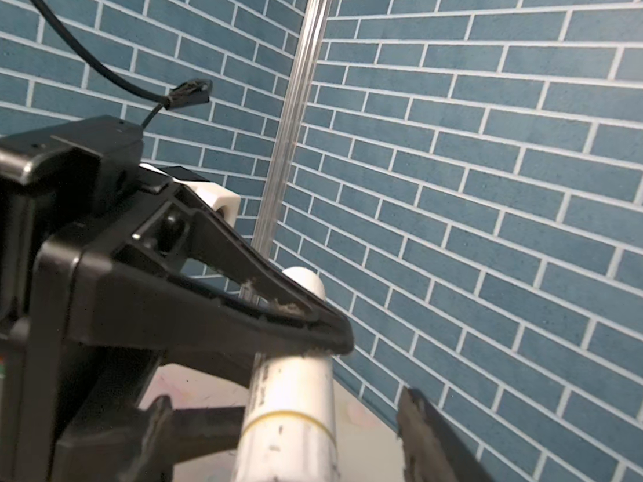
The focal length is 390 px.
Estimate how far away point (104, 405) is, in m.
0.114
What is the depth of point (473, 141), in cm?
56.8
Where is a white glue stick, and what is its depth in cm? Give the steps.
Location: (286, 467)
Endpoints: (240, 437), (334, 437)
Span in the image = 334 - 240 = 94 px
Real span: about 2.2 cm
Depth = focal length * real span / span in the image = 390 * 2.2 / 94 = 9.1 cm
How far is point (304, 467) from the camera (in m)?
0.084
